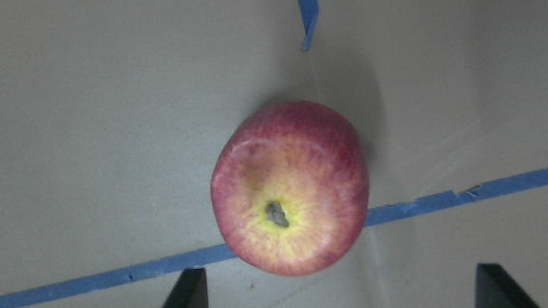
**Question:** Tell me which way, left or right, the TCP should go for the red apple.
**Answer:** left

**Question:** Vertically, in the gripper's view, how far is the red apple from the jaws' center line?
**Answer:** up by 28mm

